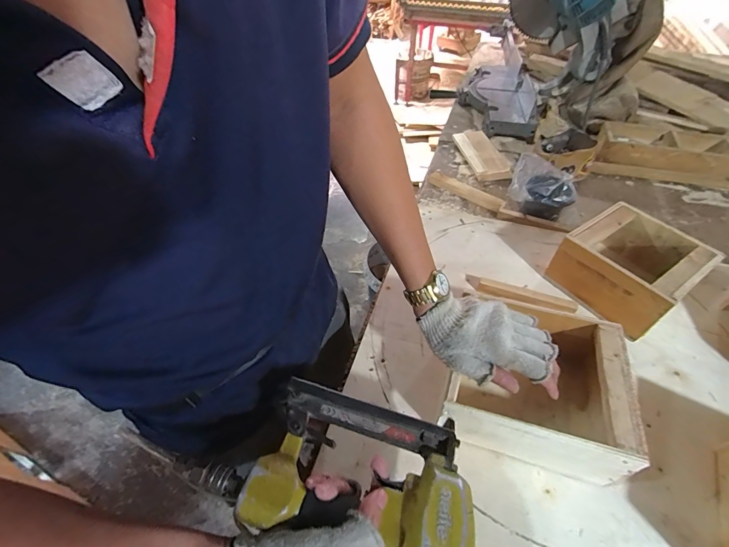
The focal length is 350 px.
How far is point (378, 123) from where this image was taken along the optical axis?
0.36 meters

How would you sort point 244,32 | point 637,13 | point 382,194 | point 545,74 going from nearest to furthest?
point 244,32 < point 382,194 < point 637,13 < point 545,74

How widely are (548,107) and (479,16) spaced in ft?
4.97

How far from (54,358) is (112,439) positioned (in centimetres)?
123.0

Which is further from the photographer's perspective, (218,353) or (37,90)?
(218,353)

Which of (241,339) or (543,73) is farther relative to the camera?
(543,73)

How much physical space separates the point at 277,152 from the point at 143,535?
1.047ft

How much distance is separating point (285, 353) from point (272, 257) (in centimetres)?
16.4

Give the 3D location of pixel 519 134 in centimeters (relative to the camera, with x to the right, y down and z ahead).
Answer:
(44.0, -39.6, 99.5)

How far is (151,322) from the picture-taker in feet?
0.95

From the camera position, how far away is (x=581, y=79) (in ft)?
3.32

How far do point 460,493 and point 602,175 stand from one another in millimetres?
891

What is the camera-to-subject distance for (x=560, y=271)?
603 millimetres

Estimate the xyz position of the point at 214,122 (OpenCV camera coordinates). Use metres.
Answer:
(-0.095, -0.096, 0.221)

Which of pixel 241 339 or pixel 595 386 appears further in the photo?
pixel 595 386

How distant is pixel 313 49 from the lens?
24.7 centimetres

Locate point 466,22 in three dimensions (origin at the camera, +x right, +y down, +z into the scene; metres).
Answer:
(0.644, -1.580, 2.203)

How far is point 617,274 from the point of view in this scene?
520 mm

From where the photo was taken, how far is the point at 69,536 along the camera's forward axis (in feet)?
0.85

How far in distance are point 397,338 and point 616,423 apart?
0.29 meters

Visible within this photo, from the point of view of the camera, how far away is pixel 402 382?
1.669ft

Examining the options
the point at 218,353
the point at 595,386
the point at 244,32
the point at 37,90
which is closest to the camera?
the point at 37,90

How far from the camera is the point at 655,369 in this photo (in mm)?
517
